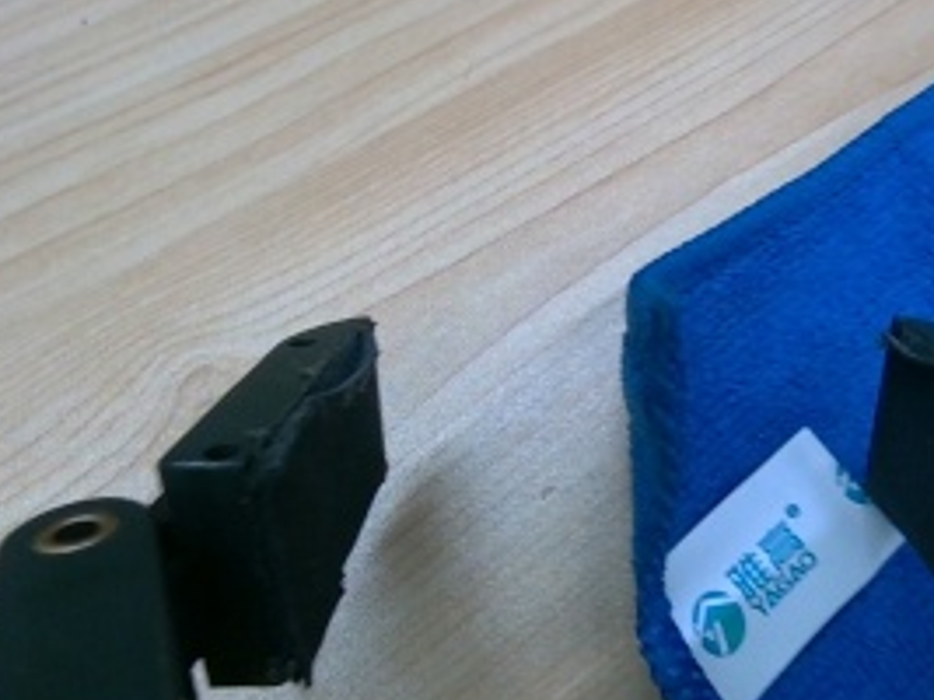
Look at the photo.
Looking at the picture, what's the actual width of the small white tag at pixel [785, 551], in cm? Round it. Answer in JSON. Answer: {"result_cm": 2}
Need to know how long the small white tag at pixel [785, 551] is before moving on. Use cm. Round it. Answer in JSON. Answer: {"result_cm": 3}
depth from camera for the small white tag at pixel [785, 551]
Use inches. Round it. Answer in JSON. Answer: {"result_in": 4}
